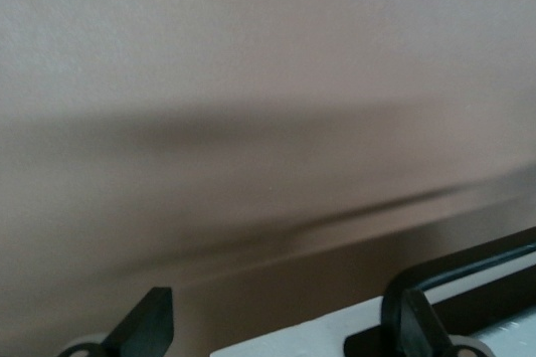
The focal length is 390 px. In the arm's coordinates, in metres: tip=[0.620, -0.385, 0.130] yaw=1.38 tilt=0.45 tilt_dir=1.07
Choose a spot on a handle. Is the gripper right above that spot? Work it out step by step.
Handle: at (491, 256)
Spot straight below the gripper: (221, 199)
Gap right in the image ≈ 0.108 m
Gap up in the image ≈ -0.002 m
Image right, in the arm's axes = (cos(yaw), sin(yaw)) = (cos(1.38), sin(1.38)) = (0.190, 0.982)
Image up, in the arm's axes = (-sin(yaw), cos(yaw)) = (-0.982, 0.190)
Move = gap right * image right + gap up * image up = 0.108 * (0.190, 0.982) + (-0.002) * (-0.982, 0.190) = (0.022, 0.106) m
New position = tip + move = (0.620, -0.385) + (0.022, 0.106) = (0.642, -0.279) m
Distance to move = sqrt(0.022^2 + 0.106^2) = 0.108 m
Lined up (within 0.02 m)? 0.108 >= 0.02, so no
